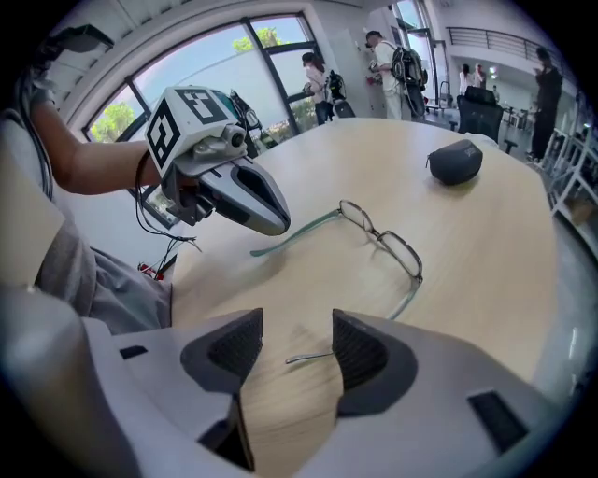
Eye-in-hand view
1. Depth estimate for the spot at pixel (209, 253), please.
1. 108.8 centimetres 2. 13.3 centimetres 3. 26.8 centimetres 4. 54.0 centimetres
3
2. Which of the spot at pixel (320, 283) or the spot at pixel (205, 261) is the shorter distance from the camera?
1. the spot at pixel (320, 283) 2. the spot at pixel (205, 261)
1
3. Depth reading at the spot at pixel (420, 173)?
1. 34.3 centimetres 2. 18.7 centimetres 3. 10.2 centimetres
2
4. whats closer to the camera the spot at pixel (349, 157) or the spot at pixel (341, 214)
1. the spot at pixel (349, 157) 2. the spot at pixel (341, 214)
2
5. how about the spot at pixel (316, 177), is it farther than 20 centimetres from the camera
1. No 2. Yes
2
